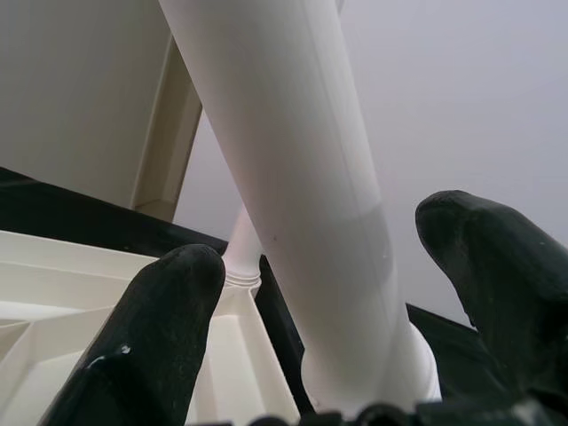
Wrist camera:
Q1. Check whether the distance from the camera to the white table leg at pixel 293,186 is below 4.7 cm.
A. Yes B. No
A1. B.

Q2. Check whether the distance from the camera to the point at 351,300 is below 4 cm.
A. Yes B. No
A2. B.

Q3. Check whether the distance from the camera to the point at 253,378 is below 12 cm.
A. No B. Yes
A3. A.

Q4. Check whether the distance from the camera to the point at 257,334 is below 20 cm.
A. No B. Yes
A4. A.

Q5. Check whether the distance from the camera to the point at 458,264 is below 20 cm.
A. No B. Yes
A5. B.

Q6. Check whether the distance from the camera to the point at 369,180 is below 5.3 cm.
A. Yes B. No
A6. B.

